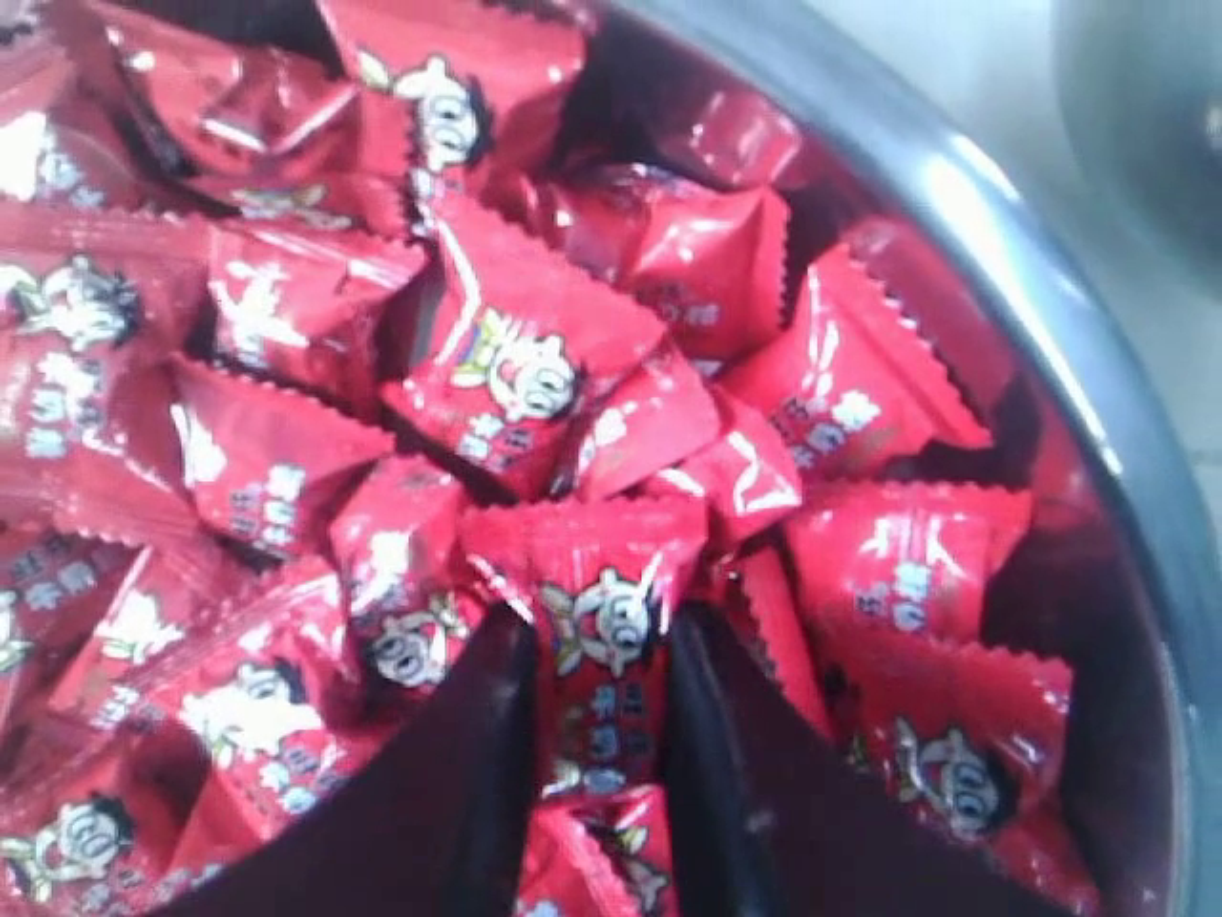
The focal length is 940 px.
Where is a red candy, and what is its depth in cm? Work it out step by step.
Pixel: (888, 554)
Endpoints: (791, 551), (999, 566)
Apparent span = sqrt((999 - 791)^2 + (566 - 551)^2) = 209 px
Real span: about 2.5 cm
Depth = focal length * real span / apparent span = 940 * 2.5 / 209 = 11.2 cm
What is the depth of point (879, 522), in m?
0.117
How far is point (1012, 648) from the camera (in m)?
0.114
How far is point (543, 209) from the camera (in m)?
0.112
